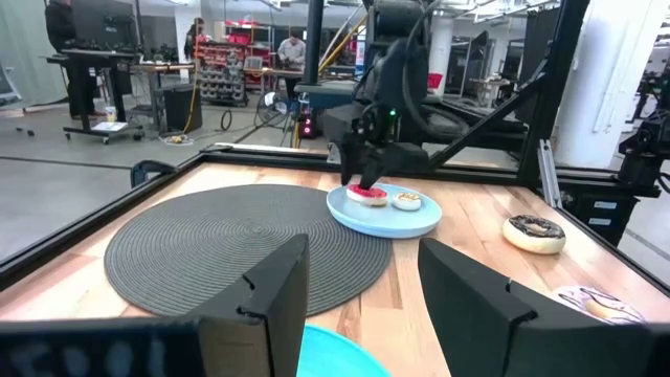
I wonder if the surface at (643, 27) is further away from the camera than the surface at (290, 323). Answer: Yes.
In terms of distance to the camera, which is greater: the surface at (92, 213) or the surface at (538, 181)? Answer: surface at (538, 181)
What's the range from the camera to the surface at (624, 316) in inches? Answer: 13.3
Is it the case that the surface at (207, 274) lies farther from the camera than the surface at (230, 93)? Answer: No.
